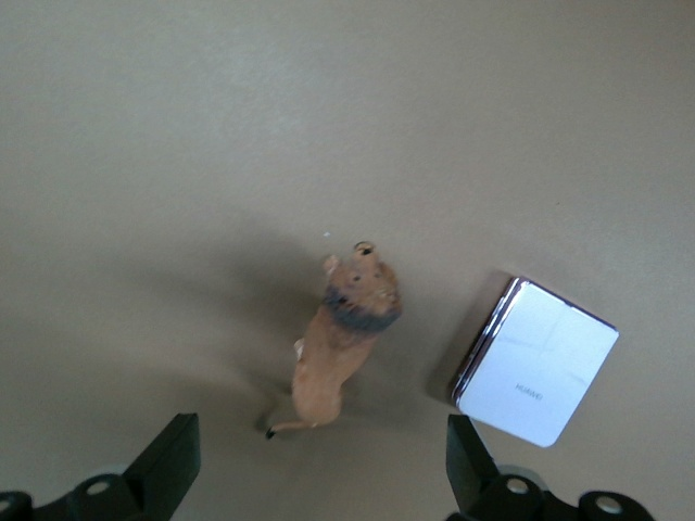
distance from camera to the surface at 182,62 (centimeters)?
21 cm

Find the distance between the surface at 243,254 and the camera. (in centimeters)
23 cm

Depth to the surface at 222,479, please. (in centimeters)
25 cm

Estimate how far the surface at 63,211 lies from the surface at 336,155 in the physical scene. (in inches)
6 in

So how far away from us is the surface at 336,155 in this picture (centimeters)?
22 cm

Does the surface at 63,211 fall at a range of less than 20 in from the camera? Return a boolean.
true

